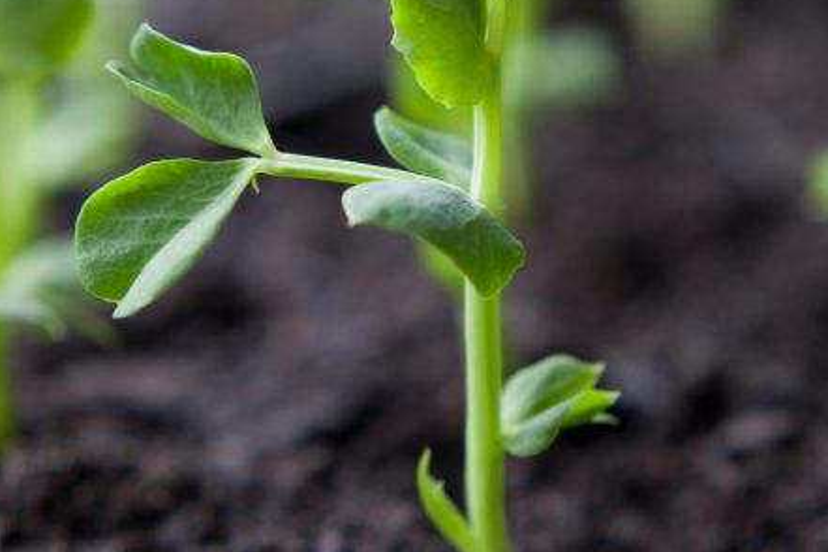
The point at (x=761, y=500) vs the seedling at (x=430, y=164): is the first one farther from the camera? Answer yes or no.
yes
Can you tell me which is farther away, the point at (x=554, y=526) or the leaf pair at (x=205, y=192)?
the point at (x=554, y=526)
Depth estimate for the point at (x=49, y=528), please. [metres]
0.269m
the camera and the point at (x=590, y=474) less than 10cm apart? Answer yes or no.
no
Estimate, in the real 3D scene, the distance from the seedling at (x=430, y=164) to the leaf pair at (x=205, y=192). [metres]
0.020m
